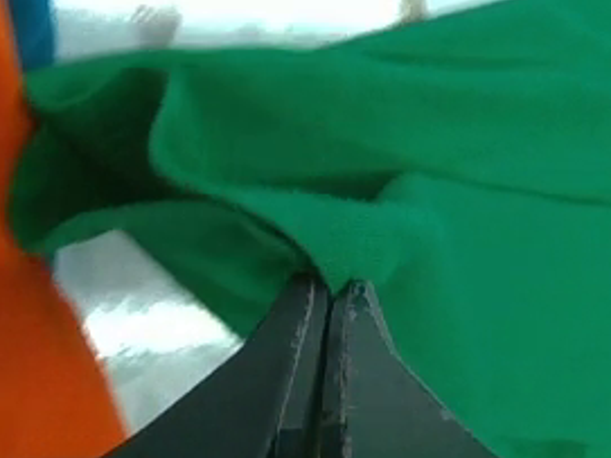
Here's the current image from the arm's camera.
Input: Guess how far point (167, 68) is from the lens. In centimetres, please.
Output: 20.6 centimetres.
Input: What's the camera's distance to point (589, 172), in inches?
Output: 11.2 inches.
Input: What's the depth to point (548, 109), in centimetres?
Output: 26.9 centimetres.
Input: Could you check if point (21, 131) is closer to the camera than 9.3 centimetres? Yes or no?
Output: No.
